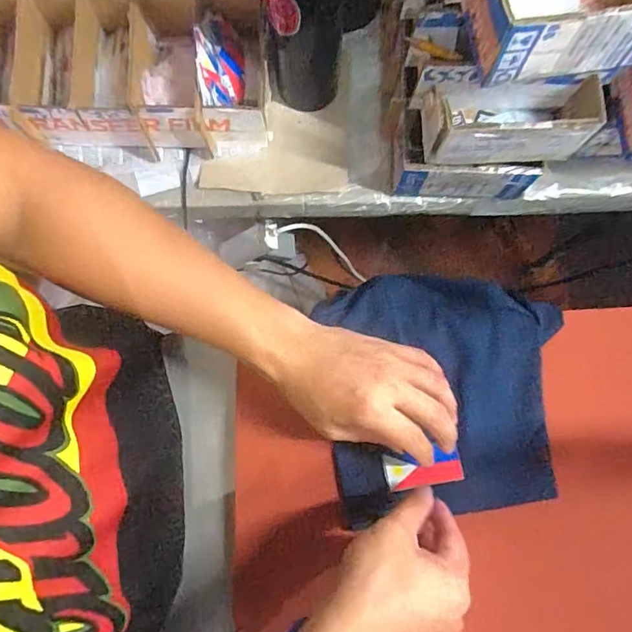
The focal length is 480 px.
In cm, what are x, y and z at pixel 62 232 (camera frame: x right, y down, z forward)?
(-16.0, -5.3, 30.6)

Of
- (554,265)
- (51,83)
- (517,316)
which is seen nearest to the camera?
(517,316)

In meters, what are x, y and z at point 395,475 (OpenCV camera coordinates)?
(0.067, 0.135, 0.411)

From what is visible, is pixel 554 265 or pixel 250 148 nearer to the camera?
pixel 250 148

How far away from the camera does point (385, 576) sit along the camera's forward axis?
30.7cm

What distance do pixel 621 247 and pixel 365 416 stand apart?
0.671 metres

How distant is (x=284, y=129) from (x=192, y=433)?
1.288 feet

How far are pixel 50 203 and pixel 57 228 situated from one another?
16 millimetres

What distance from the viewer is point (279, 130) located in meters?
0.613

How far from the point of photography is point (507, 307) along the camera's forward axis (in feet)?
1.415

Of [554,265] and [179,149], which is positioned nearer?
[179,149]

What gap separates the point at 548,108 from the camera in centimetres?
50.9

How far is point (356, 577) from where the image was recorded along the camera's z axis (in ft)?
1.009

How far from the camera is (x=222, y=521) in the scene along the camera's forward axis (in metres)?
0.423

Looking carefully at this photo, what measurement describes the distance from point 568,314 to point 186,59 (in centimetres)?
52.4

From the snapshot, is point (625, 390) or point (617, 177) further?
point (617, 177)

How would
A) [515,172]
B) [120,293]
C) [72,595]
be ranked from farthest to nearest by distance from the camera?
[515,172], [120,293], [72,595]

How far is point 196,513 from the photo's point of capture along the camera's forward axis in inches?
16.63

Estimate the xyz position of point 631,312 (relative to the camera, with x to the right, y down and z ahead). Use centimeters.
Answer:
(28.4, -0.3, 43.3)

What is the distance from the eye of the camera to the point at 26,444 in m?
0.219

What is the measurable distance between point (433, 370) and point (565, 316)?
0.151 meters

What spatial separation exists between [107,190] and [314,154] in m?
0.344

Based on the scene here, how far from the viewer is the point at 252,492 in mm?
417
